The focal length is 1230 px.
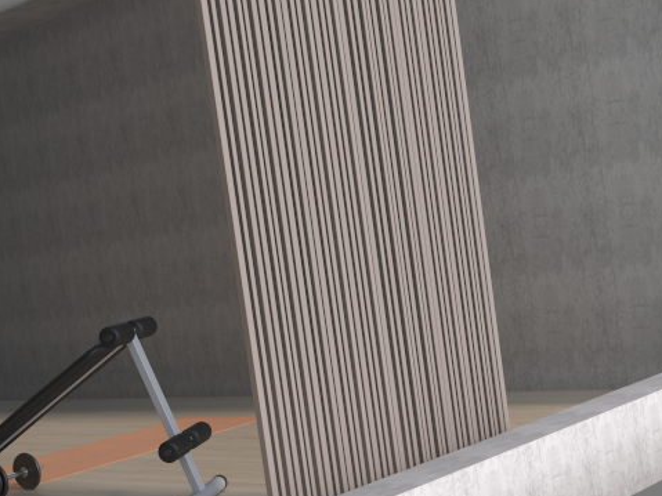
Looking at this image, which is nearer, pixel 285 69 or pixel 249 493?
pixel 285 69

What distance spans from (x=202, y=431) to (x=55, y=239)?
15.4ft

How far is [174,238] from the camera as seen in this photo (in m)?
8.25

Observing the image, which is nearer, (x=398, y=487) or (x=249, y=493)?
(x=398, y=487)

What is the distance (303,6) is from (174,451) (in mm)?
1817

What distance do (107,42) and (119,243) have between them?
1.39m

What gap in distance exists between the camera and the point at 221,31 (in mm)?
3236

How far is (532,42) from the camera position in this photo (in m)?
6.26

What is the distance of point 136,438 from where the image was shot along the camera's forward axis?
6716mm

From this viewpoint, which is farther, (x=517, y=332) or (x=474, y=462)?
(x=517, y=332)

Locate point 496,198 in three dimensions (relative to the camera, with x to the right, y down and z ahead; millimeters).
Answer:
(875, -259, 6498)

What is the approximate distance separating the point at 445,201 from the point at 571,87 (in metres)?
2.52

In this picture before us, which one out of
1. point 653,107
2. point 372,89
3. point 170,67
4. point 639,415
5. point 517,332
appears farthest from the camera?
point 170,67

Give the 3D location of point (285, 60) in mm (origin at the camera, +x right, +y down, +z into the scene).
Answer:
(-124, -509, 3378)

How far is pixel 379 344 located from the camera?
356 centimetres

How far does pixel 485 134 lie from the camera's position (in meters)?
6.51

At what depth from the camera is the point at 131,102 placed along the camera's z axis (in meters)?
8.39

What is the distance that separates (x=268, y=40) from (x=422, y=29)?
693 millimetres

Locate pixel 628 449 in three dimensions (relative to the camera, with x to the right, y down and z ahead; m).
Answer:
(1.01, 0.69, 4.14)

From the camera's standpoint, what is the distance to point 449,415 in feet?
12.4

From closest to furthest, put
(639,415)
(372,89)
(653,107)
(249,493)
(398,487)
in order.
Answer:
(398,487), (372,89), (639,415), (249,493), (653,107)

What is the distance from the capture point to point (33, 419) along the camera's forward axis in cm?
482

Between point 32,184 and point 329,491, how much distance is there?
6435mm
